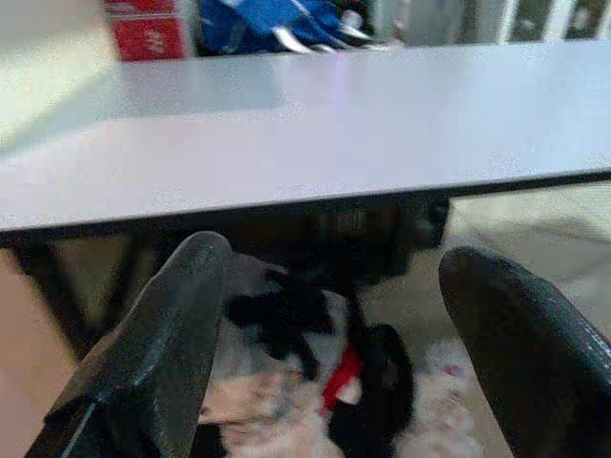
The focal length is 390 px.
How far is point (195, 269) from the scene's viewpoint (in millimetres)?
80

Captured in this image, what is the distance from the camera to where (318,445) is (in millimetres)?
619

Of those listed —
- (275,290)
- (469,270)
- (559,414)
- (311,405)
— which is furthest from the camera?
(275,290)

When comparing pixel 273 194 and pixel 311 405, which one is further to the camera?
pixel 311 405

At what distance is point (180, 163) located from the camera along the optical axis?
37.3 cm

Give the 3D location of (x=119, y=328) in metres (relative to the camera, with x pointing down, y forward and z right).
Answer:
(0.017, 0.065, -0.032)

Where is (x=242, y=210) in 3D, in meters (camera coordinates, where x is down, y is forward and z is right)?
(-0.016, 0.312, -0.054)

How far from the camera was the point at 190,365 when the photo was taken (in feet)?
0.230

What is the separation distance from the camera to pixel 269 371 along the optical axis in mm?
687

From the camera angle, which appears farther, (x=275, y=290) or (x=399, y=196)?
(x=275, y=290)

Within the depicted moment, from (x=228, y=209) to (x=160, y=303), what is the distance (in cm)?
24.6

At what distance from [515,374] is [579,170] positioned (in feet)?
1.235

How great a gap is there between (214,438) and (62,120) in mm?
540

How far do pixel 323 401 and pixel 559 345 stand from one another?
26.83 inches

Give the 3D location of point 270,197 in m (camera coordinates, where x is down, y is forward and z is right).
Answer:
(-0.027, 0.317, -0.032)

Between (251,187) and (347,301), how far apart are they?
586 mm

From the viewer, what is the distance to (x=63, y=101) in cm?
58.6

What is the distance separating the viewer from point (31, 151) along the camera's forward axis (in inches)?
16.18

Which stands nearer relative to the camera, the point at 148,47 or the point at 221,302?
the point at 221,302

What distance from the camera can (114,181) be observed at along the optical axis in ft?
1.132

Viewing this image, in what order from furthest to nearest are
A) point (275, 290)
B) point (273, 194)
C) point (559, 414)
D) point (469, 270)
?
1. point (275, 290)
2. point (273, 194)
3. point (469, 270)
4. point (559, 414)

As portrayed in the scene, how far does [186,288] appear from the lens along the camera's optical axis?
73 mm

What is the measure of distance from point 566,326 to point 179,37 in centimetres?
97.6
